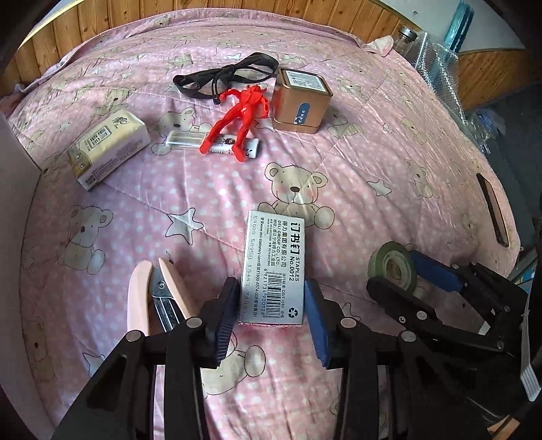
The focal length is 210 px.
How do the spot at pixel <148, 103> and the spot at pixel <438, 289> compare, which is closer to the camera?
Going with the spot at pixel <438, 289>.
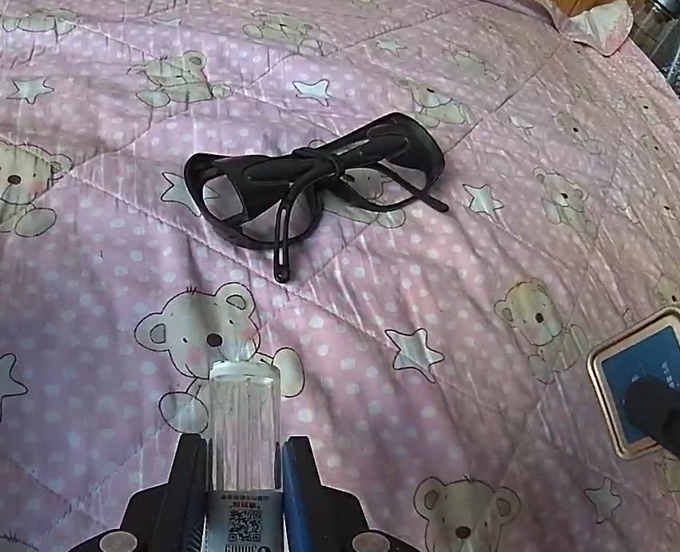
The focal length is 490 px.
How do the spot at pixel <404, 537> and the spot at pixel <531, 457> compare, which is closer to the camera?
Going with the spot at pixel <404, 537>.
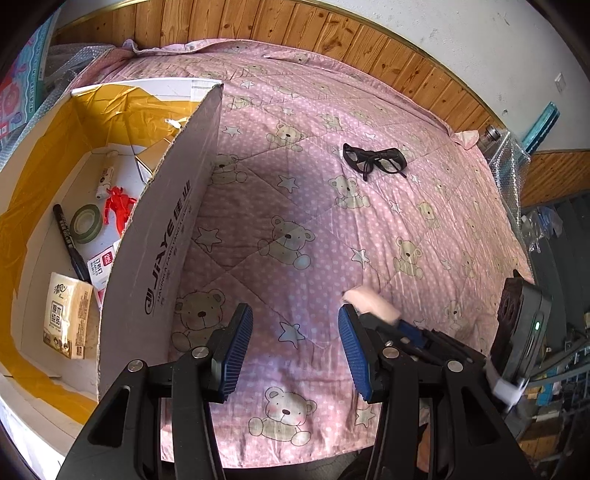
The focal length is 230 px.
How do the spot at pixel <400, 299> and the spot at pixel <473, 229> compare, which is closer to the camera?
Going with the spot at pixel <400, 299>.
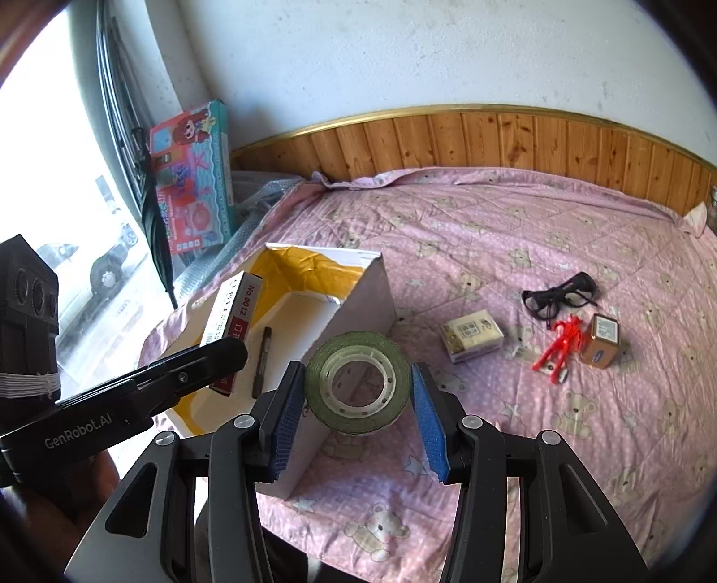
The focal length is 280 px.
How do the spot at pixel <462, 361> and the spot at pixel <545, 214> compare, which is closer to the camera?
Going with the spot at pixel <462, 361>.
